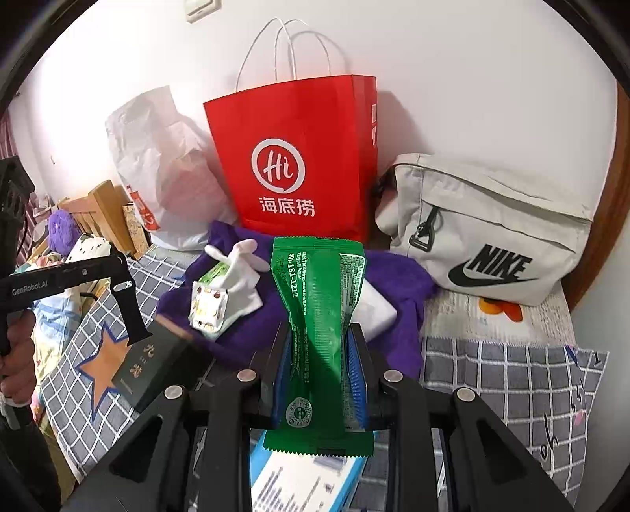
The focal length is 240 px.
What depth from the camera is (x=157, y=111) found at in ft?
0.818

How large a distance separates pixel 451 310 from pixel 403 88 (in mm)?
335

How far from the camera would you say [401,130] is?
0.325 metres

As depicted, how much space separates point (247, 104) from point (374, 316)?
12.40 inches

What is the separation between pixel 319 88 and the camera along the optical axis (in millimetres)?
221

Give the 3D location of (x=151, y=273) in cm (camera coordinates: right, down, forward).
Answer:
(-34.9, 1.0, 41.1)

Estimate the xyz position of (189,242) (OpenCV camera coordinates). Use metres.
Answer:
(-0.250, -0.048, 0.413)

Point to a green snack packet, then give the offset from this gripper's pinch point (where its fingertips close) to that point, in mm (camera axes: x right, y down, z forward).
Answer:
(319, 315), offset (-2, -14, -14)

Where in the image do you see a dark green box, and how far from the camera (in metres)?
[146,366], 0.208 metres

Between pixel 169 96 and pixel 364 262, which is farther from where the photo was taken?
pixel 169 96

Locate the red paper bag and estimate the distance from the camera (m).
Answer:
[295, 158], 0.292 m

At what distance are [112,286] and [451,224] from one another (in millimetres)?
376

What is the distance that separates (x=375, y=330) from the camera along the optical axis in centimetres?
26.8

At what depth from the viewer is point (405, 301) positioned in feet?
0.938

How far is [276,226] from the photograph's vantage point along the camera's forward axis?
1.297 ft

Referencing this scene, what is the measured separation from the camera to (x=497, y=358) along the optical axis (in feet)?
0.773

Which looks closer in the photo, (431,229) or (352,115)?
(352,115)

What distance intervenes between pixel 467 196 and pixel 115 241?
1141 mm

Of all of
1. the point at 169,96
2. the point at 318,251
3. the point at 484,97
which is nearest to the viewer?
the point at 318,251

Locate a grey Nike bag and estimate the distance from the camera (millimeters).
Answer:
(492,229), 242 millimeters

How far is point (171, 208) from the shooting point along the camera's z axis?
346mm

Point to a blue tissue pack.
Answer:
(303, 481)
